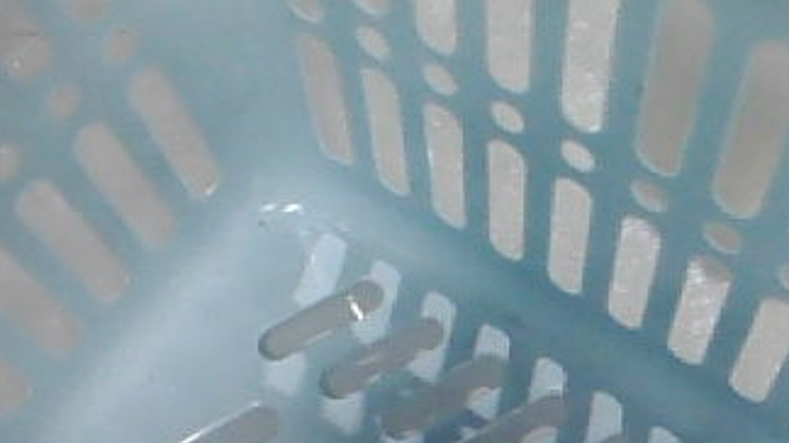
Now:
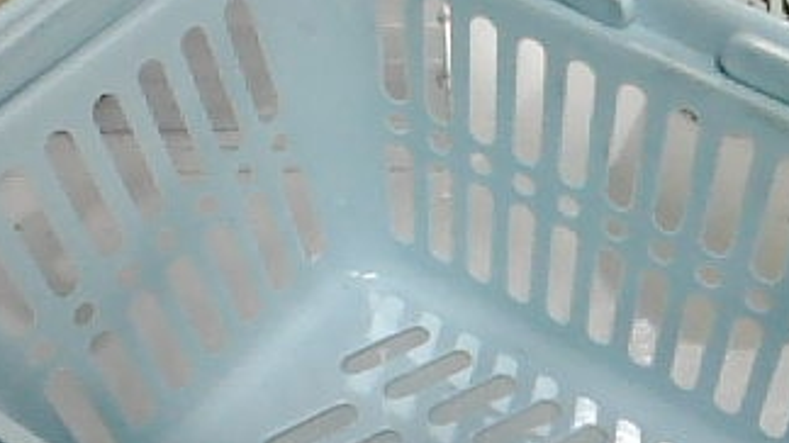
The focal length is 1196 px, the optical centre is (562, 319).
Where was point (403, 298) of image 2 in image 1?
[344, 237]
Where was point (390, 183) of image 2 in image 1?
[310, 87]
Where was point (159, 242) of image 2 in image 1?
out of view
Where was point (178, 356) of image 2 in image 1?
[3, 368]
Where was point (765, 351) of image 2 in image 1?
out of view
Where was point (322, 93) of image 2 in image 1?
out of view
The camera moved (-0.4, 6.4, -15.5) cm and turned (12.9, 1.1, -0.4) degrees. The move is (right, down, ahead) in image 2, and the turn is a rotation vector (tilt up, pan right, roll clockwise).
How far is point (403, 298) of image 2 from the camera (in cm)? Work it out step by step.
Same point in image 1: (344, 237)
Lens distortion: small
Without the rotation = (344, 237) rotated by (-12.9, -1.1, 0.4) degrees = (317, 507)
Disparity in y = 507 − 298 = 209 px
Pixels from centre = 507 − 319 = 188 px
Depth = (focal length × move down − pixels from centre × move ahead) / disparity = (1196 × 6.4 − 188 × (-15.5)) / 209 = (7654.4 − (-2914)) / 209 = 10568.4 / 209 = 50.6 cm
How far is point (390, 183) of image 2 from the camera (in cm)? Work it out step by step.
Same point in image 1: (310, 87)
Lens distortion: small
Without the rotation = (310, 87) rotated by (-12.9, -1.1, 0.4) degrees = (291, 357)
Disparity in y = 357 − 183 = 174 px
Pixels from centre = 357 − 319 = 38 px
Depth = (focal length × move down − pixels from centre × move ahead) / disparity = (1196 × 6.4 − 38 × (-15.5)) / 174 = (7654.4 − (-589)) / 174 = 8243.4 / 174 = 47.4 cm
